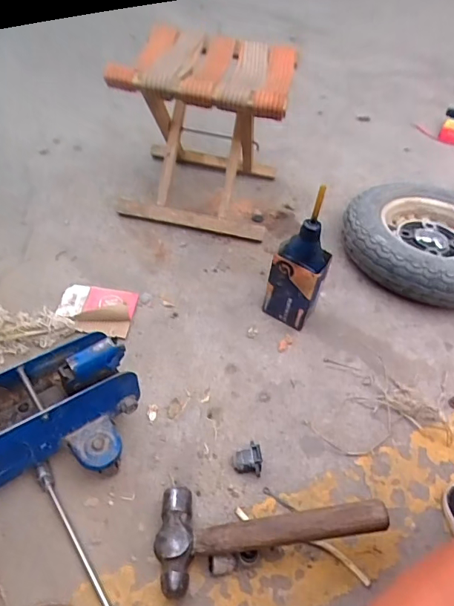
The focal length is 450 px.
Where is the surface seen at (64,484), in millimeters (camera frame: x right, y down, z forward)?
(-197, 219, 549)

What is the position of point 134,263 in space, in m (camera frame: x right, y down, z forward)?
(-0.170, -0.073, 0.835)

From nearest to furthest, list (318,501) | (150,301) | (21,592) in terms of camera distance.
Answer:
(21,592)
(318,501)
(150,301)

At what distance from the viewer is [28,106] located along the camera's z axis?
1.176m

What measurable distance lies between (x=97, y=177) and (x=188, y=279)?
378 millimetres

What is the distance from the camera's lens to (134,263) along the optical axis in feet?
2.739

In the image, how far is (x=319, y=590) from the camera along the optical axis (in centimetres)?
50.0

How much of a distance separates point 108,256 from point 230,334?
0.283 metres

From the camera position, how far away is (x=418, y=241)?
2.921 feet

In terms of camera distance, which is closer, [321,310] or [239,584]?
[239,584]

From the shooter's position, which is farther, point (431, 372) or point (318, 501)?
point (431, 372)

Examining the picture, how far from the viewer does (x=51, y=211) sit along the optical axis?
0.906m

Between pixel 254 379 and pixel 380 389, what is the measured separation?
0.192 m

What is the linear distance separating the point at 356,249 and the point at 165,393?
1.396ft

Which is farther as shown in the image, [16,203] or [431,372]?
[16,203]

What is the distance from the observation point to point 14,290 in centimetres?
74.5

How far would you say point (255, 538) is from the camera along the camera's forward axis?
1.589 feet

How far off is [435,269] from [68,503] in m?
0.639

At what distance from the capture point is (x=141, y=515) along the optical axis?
0.542 m

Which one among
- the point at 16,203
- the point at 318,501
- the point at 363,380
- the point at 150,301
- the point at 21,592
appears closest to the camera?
the point at 21,592

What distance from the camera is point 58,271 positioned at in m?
0.805

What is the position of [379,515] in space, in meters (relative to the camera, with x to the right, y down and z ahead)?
(0.160, 0.223, 0.478)

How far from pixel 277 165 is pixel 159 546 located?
885 millimetres
